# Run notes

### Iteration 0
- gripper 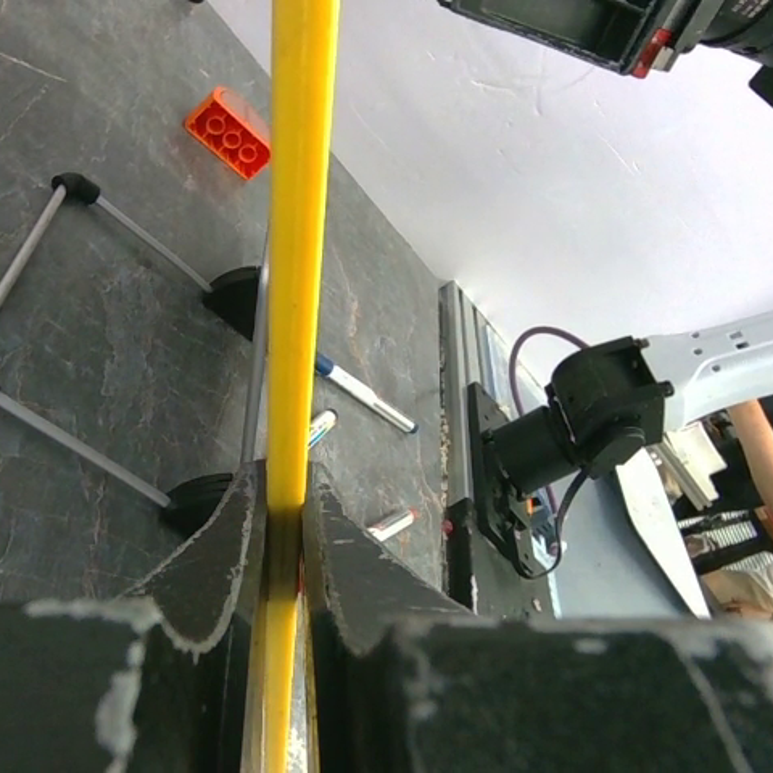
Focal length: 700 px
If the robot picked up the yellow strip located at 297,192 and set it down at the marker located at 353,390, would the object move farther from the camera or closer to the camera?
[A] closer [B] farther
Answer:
[B]
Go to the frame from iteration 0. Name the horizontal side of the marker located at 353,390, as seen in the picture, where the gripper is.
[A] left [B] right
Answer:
[A]

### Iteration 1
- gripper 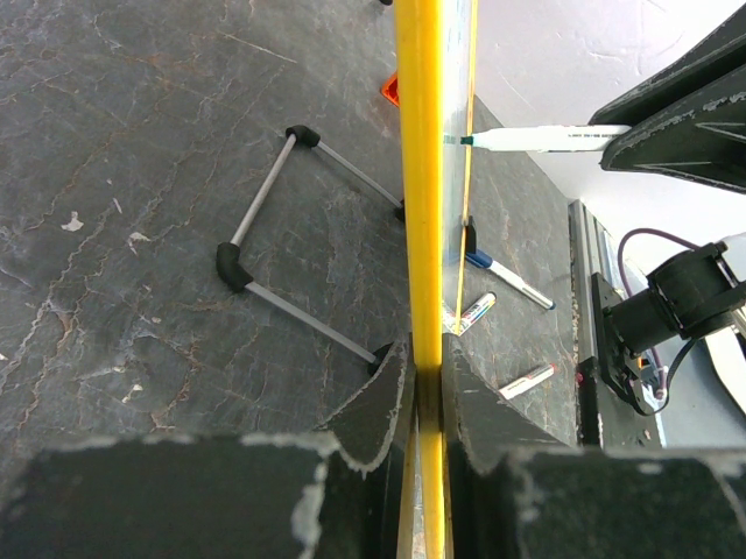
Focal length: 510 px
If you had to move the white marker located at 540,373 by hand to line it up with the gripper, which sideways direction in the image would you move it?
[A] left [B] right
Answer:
[A]
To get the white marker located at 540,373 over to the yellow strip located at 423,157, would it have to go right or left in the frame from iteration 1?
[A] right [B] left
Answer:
[B]
